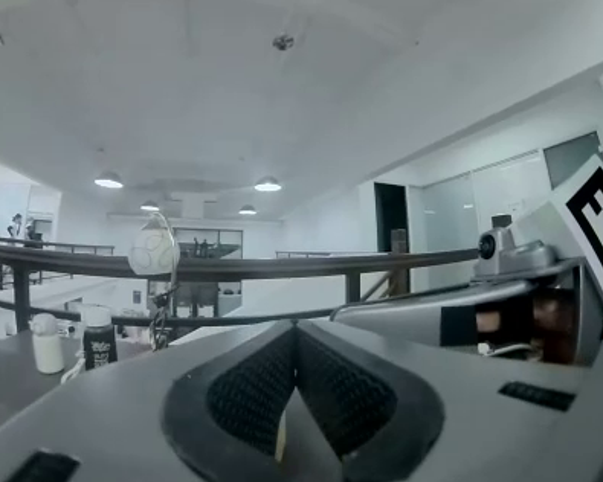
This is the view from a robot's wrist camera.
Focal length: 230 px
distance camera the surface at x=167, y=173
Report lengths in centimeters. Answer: Approx. 498.4cm
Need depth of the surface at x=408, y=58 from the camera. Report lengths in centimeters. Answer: Approx. 233.2cm
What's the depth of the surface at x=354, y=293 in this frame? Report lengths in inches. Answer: Approx. 39.8in
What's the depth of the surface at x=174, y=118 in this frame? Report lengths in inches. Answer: Approx. 129.2in
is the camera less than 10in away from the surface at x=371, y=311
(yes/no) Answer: Yes
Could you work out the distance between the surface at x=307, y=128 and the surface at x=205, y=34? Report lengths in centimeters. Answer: Approx. 242.9cm
